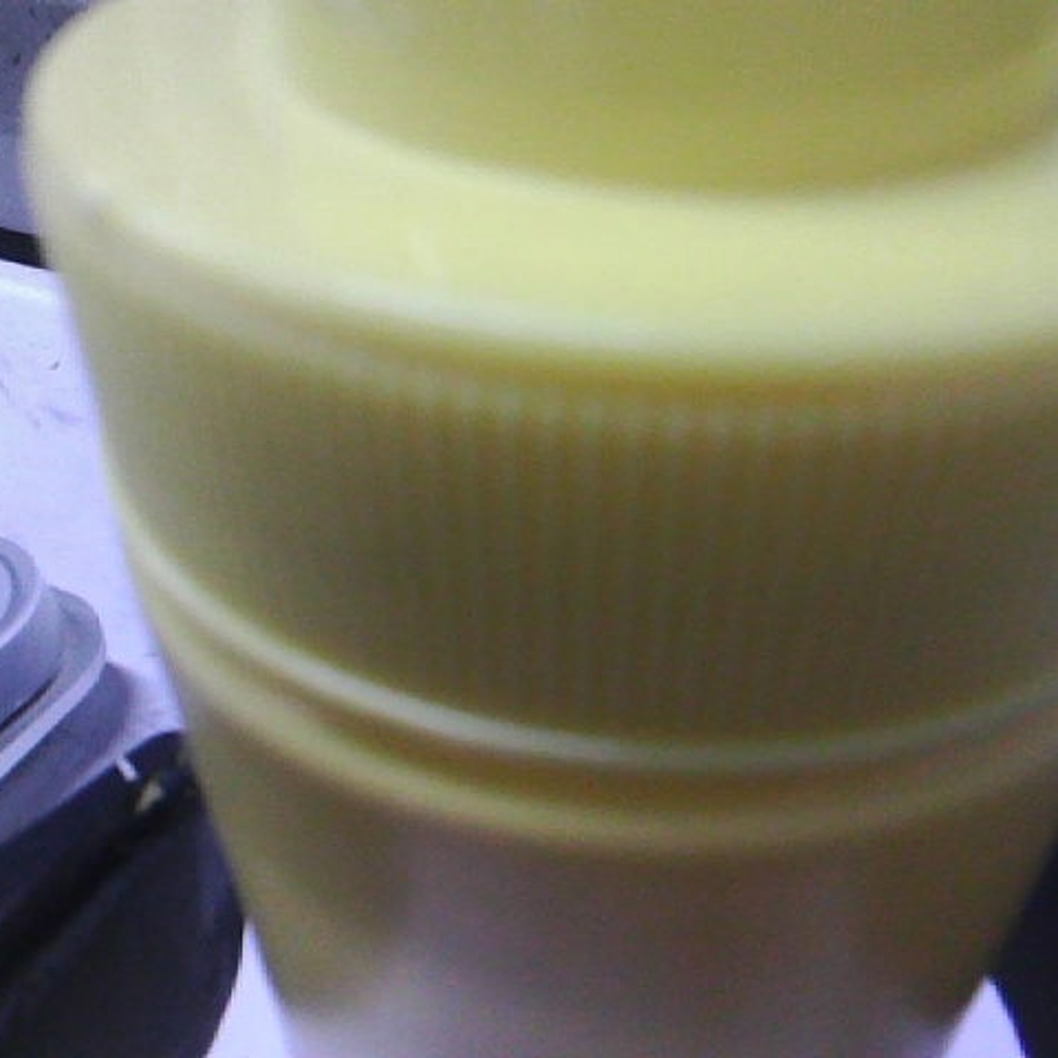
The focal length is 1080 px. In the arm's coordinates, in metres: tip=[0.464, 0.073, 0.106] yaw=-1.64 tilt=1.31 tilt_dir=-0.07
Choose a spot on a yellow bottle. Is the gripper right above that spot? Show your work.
Yellow bottle: at (666, 424)
Going straight down, the gripper lands at: (587, 801)
Error right in the picture: about 0.005 m
Error up in the picture: about -0.008 m, after correcting for the viewing angle (in raw pixels, the point is above the landing spot)
Picture right, in the arm's axes = (cos(yaw), sin(yaw)) = (cos(-1.64), sin(-1.64)) = (-0.069, -0.998)
Picture up, in the arm's axes = (-sin(yaw), cos(yaw)) = (0.998, -0.069)
Move = error right * picture right + error up * picture up = 0.005 * (-0.069, -0.998) + (-0.008) * (0.998, -0.069) = (-0.008, -0.004) m
Target = tip + move = (0.464, 0.073) + (-0.008, -0.004) = (0.456, 0.069) m
Distance to move = sqrt((-0.008)^2 + (-0.004)^2) = 0.009 m
Lined up (within 0.02 m)? 0.009 < 0.02, so yes
